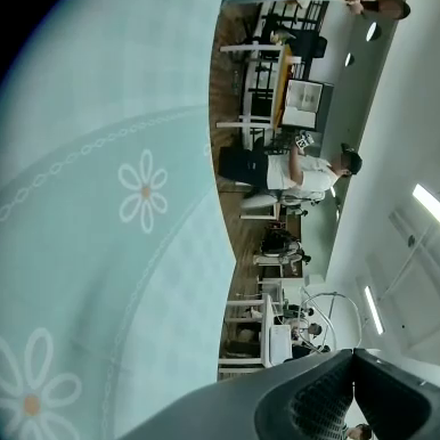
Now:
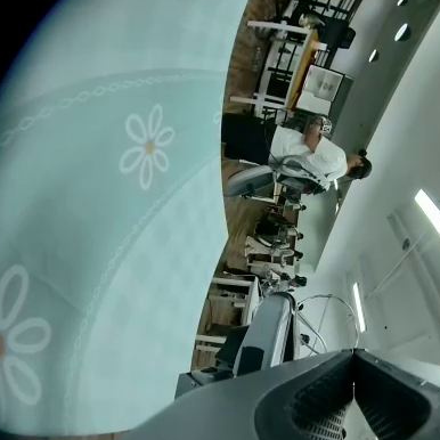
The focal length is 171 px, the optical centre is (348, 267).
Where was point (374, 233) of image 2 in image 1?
[378, 234]
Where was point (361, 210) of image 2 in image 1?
[362, 213]
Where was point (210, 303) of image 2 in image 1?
[227, 327]
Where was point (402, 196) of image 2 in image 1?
[400, 193]
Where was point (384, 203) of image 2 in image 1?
[383, 203]
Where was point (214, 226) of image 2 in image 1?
[221, 253]
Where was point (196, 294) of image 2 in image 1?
[213, 322]
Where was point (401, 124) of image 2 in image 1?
[388, 123]
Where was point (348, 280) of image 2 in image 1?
[359, 285]
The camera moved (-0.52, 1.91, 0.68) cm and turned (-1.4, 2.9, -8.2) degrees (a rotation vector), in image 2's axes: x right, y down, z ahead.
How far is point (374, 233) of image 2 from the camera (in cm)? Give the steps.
Match in image 1: (378, 234)
Lens distortion: small
Without the rotation = (378, 234) rotated by (1.4, -2.9, 8.2) degrees = (374, 234)
Disparity in y = 234 - 233 = 1 px, too small to triangulate
Estimated depth ≈ 461.7 cm
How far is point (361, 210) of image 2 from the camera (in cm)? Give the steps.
Match in image 1: (362, 213)
Lens distortion: small
Without the rotation = (362, 213) rotated by (1.4, -2.9, 8.2) degrees = (361, 211)
Disparity in y = 211 - 210 = 1 px, too small to triangulate
Estimated depth ≈ 404.9 cm
